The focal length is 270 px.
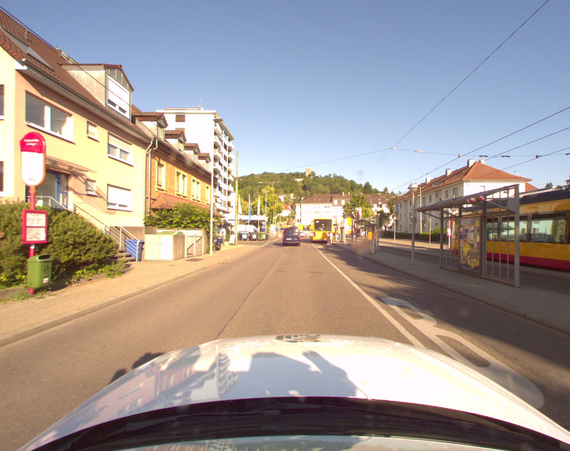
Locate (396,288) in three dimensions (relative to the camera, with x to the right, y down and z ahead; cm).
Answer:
(311, 174, 745)

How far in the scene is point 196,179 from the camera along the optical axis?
2760 cm

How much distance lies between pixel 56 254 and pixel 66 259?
0.27 m

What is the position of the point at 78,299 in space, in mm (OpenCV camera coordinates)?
(-4623, 1648, 6260)

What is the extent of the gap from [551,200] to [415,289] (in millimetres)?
8780

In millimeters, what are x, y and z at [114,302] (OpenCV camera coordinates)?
(-3914, 1763, 6380)

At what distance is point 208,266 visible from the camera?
13.0m

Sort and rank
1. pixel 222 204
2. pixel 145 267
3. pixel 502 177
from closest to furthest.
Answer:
pixel 145 267
pixel 502 177
pixel 222 204

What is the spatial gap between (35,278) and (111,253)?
2.51 m

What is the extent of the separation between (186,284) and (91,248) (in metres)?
2.73

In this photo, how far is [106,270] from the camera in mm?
8702

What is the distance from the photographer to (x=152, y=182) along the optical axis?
766 inches

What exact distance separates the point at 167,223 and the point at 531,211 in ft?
64.6

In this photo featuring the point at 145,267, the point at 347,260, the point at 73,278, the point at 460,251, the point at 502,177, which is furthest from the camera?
the point at 502,177

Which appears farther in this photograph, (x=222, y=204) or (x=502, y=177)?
(x=222, y=204)

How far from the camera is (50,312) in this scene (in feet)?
17.4

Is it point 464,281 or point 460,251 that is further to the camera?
point 460,251

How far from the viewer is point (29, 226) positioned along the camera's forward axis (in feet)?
20.4

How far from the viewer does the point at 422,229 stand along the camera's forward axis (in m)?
50.7

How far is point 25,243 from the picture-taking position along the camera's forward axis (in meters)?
6.12

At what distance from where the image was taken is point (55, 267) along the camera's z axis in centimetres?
667

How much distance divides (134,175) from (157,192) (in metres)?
2.78

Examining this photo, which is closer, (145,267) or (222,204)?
(145,267)
